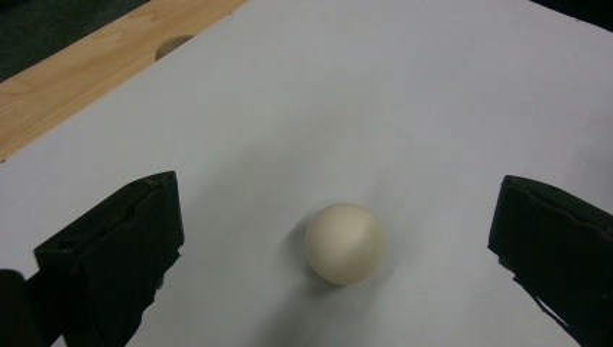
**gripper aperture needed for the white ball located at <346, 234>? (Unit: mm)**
About 38 millimetres

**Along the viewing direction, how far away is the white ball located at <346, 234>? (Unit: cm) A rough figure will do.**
About 14 centimetres

